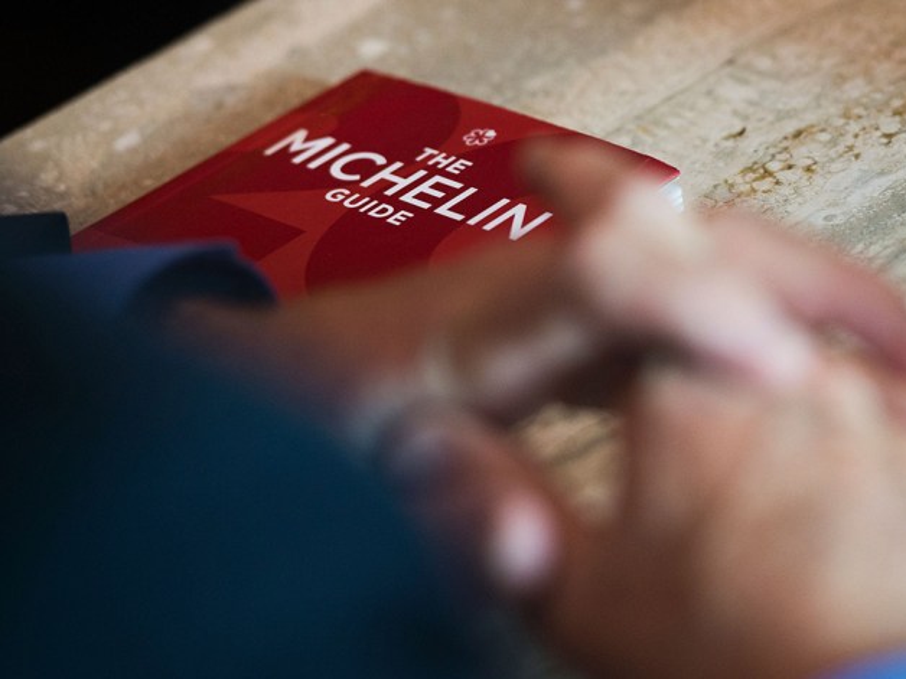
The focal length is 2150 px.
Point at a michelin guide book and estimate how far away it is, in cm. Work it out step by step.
Pixel: (358, 188)
Edge pixels: (72, 240), (670, 166)
Apparent size = sqrt((670 - 72)^2 + (240 - 166)^2) = 603 px
Actual size: about 18.5 cm
Depth = focal length * actual size / apparent size = 2150 * 18.5 / 603 = 66.0 cm
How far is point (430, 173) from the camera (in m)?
0.66
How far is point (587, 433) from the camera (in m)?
0.55
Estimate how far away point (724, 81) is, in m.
0.73
